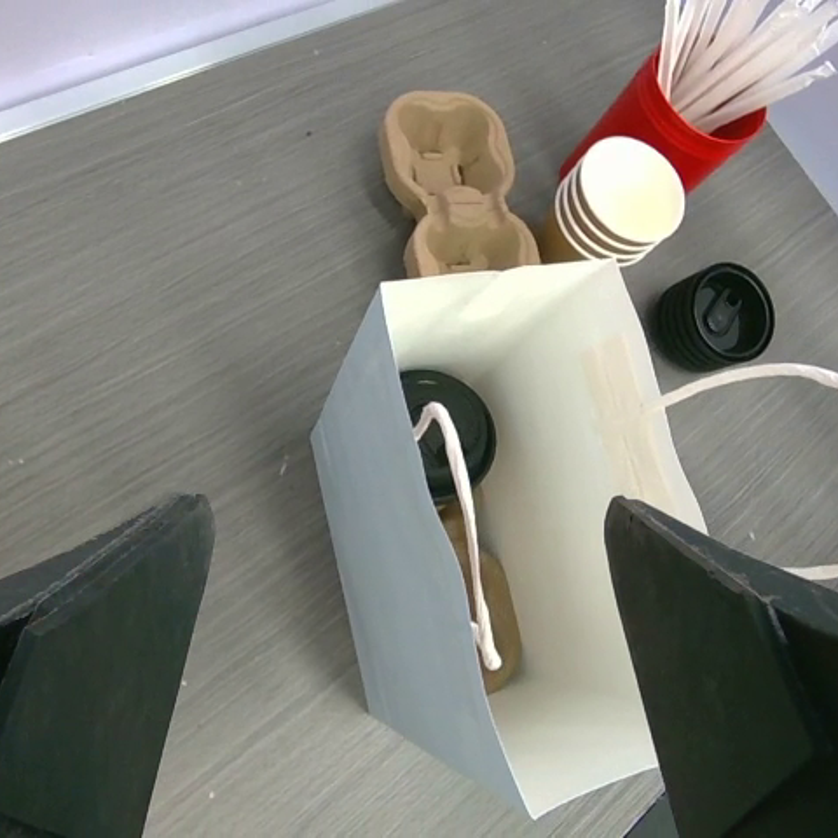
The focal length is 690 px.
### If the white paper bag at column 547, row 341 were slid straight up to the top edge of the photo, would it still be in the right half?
yes

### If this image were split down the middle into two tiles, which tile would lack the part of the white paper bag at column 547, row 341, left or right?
left

